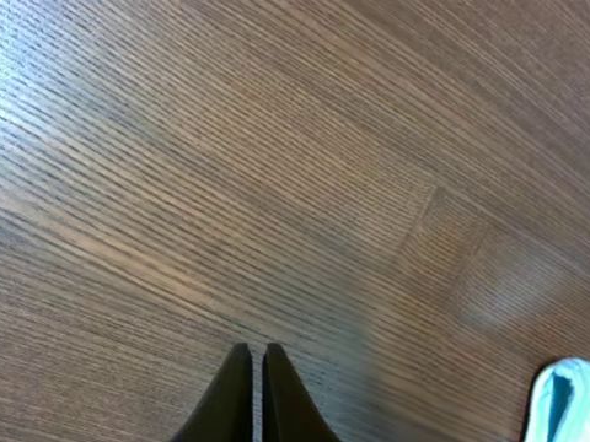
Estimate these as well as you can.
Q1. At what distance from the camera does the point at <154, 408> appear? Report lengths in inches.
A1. 6.0 inches

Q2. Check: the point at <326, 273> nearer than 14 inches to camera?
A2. yes

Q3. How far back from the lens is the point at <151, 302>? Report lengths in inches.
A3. 5.8 inches

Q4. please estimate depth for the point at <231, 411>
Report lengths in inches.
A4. 2.4 inches

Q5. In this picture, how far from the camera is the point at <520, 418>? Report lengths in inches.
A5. 8.7 inches

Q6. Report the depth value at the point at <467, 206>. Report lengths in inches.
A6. 7.8 inches

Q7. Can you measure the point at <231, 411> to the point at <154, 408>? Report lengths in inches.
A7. 4.3 inches

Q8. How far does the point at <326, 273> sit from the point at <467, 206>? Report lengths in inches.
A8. 3.1 inches

